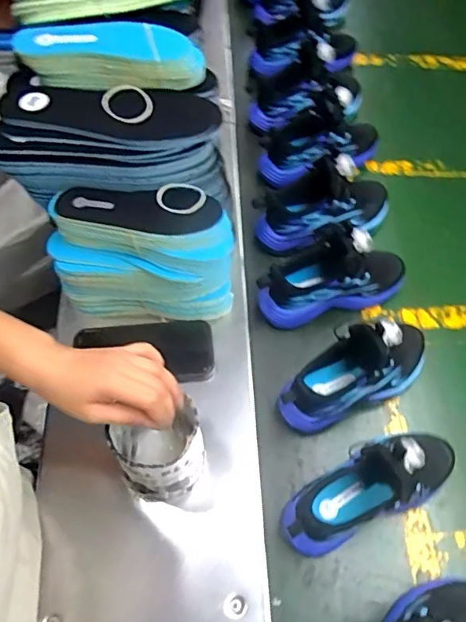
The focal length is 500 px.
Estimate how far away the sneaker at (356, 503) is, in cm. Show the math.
Opposite edges: (281, 531), (450, 444)
True size across the line of sight ≈ 19.8 cm
Size in pixels = √((450 - 281)² + (531 - 444)²) = 190 px
Depth = focal length · true size / size in pixels = 500 · 19.8 / 190 = 52.1 cm
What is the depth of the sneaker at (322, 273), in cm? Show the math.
Opposite edges: (257, 305), (404, 263)
True size across the line of sight ≈ 20.0 cm
Size in pixels = √((404 - 257)² + (305 - 263)²) = 153 px
Depth = focal length · true size / size in pixels = 500 · 20.0 / 153 = 65.4 cm
